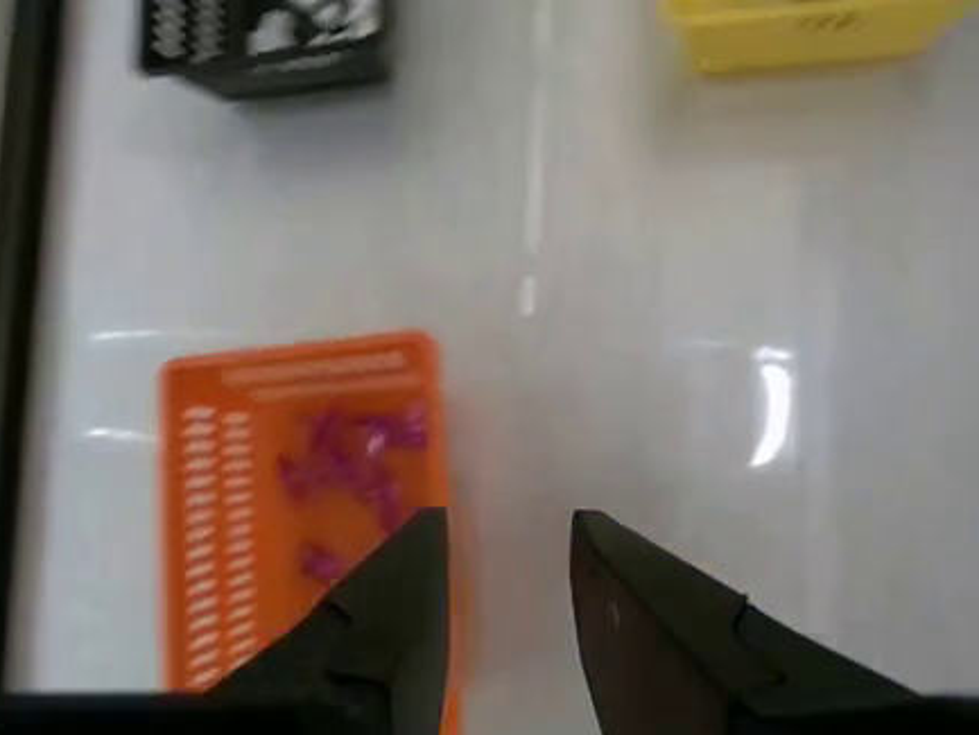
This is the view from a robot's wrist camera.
If a spotlight crossed the photo starting at the right edge, would it light the orange basket seen at (245, 396) after or before lighting the centre? Answer: After
Suppose the yellow basket seen at (747, 35) gets bumped leftward in the photo. Does that move it toward the centre? Answer: Yes
Hit the orange basket seen at (245, 396) from its right side, as seen in the image: would it move toward the picture's middle? Answer: No
